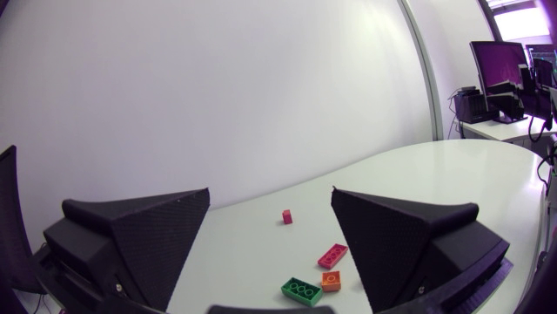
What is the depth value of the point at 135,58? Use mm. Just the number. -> 630
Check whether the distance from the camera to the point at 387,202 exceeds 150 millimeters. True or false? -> false
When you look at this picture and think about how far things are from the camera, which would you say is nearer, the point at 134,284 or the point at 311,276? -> point at 134,284
